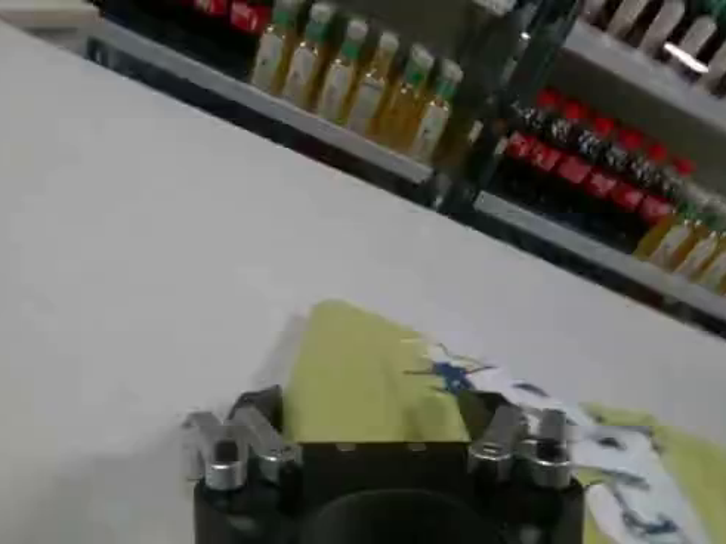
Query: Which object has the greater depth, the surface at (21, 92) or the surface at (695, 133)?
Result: The surface at (695, 133) is further.
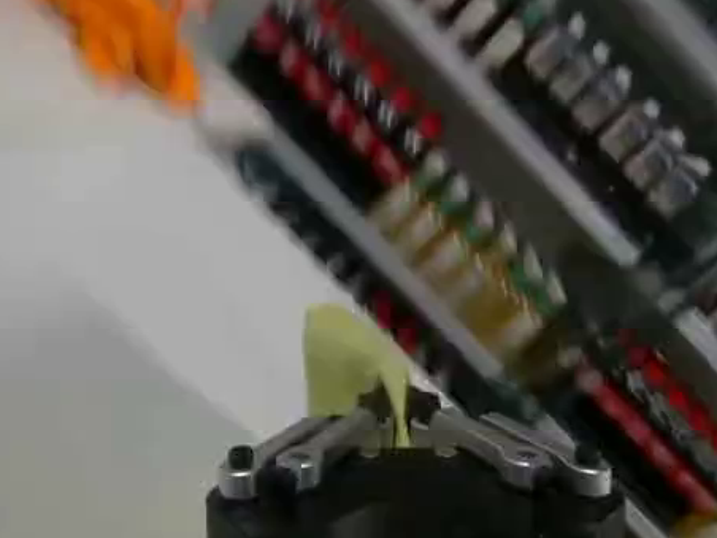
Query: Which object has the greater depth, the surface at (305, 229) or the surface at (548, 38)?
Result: The surface at (305, 229) is further.
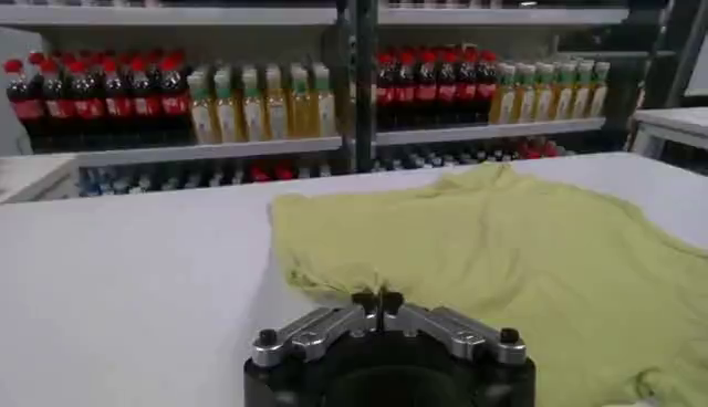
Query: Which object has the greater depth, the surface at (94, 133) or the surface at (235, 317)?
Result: The surface at (94, 133) is further.
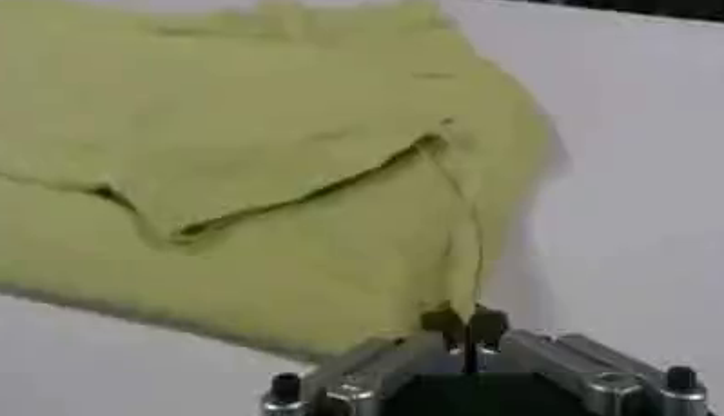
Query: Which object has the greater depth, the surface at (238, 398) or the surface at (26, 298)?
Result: The surface at (26, 298) is further.
